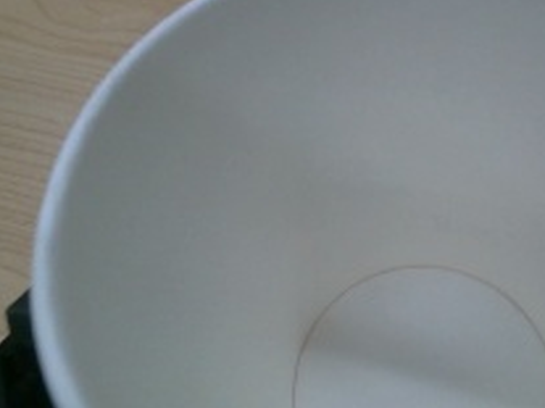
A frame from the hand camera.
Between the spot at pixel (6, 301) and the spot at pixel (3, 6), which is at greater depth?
spot at pixel (3, 6)

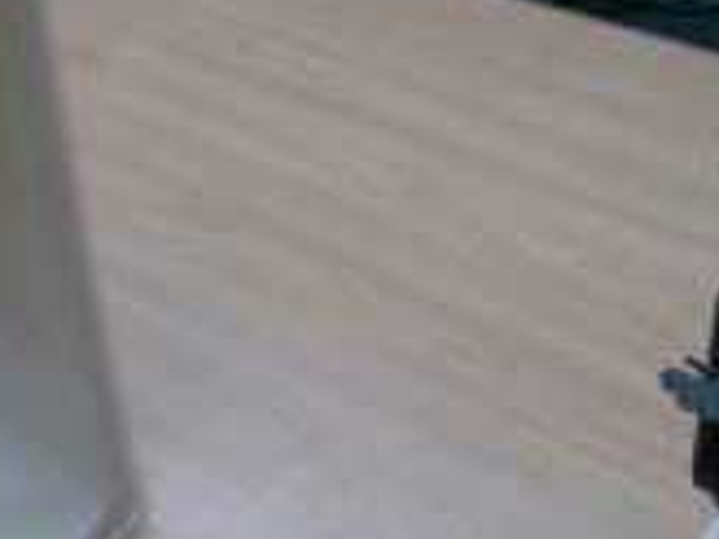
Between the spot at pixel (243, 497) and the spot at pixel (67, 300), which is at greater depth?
spot at pixel (243, 497)

